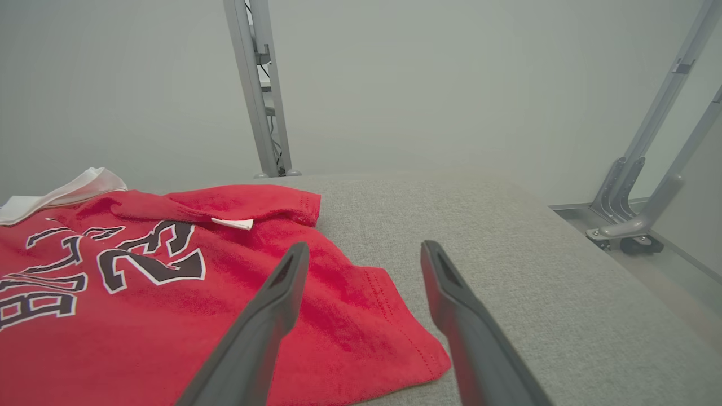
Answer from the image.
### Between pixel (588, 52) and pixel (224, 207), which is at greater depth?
pixel (588, 52)

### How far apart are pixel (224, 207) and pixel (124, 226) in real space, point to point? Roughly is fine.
11 centimeters

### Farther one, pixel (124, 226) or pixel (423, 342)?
pixel (124, 226)

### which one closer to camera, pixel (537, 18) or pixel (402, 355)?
pixel (402, 355)

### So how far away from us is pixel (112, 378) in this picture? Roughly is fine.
14 centimeters

